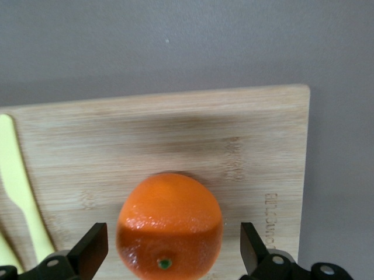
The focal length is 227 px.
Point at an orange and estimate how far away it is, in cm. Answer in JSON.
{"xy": [169, 224], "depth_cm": 13.3}
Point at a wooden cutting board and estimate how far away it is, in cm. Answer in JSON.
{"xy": [175, 152], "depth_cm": 17.4}
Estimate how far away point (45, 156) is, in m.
0.18
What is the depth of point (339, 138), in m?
0.18
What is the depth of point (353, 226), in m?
0.21
